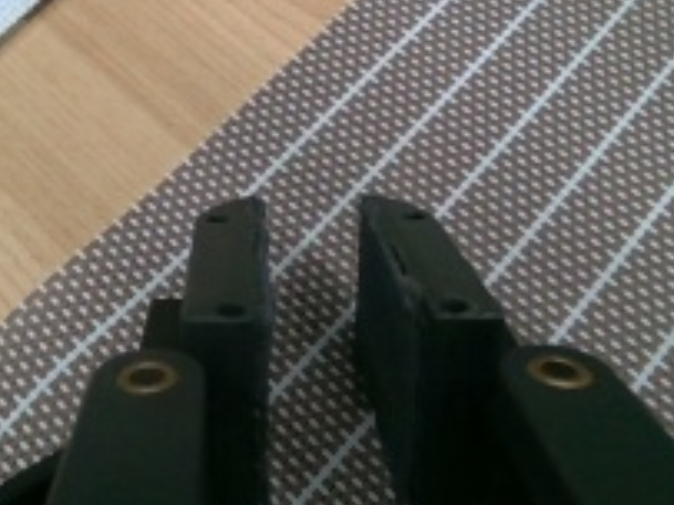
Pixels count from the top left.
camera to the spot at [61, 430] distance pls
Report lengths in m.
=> approximately 0.108 m
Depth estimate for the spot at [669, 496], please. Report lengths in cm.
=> approximately 5.6 cm
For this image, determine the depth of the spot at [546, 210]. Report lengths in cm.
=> approximately 12.7 cm
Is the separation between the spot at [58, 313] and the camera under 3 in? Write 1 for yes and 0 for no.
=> 0
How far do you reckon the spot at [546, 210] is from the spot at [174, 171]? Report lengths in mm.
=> approximately 64 mm
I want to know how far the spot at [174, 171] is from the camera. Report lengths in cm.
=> approximately 12.4 cm
